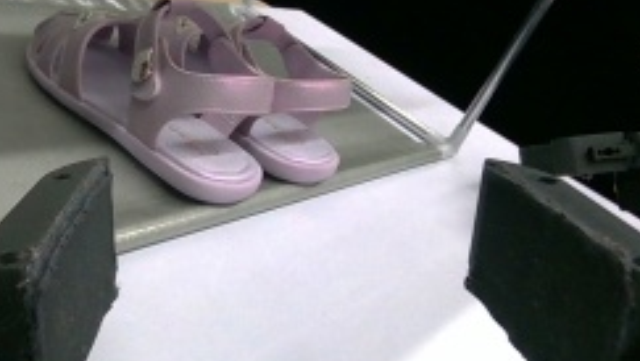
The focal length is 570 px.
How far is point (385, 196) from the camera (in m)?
0.37
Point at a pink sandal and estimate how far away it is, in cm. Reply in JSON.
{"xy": [114, 64], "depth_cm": 33.8}
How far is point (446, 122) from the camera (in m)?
0.54
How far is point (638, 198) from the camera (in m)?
0.37
